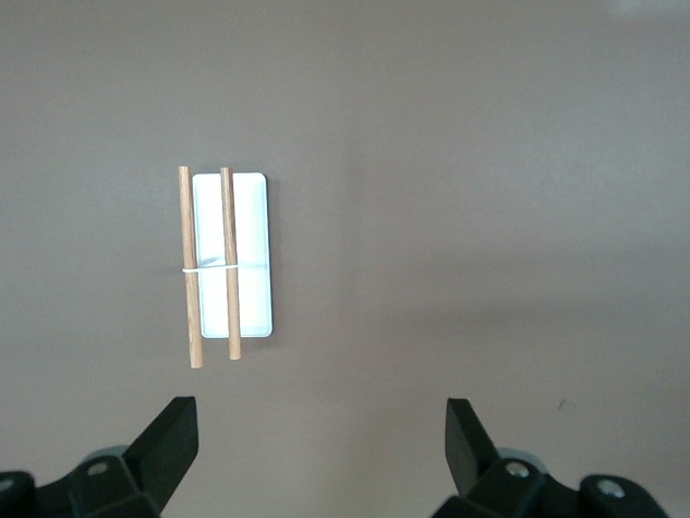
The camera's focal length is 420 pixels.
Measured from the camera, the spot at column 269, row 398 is 65.1 cm away.
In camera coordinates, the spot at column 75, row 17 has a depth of 59.7 cm.
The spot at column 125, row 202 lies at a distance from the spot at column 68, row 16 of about 26.7 cm.
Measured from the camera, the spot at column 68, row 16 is 59.7 cm away.
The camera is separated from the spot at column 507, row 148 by 61.9 cm.
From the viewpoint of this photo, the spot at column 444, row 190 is 62.4 cm away.
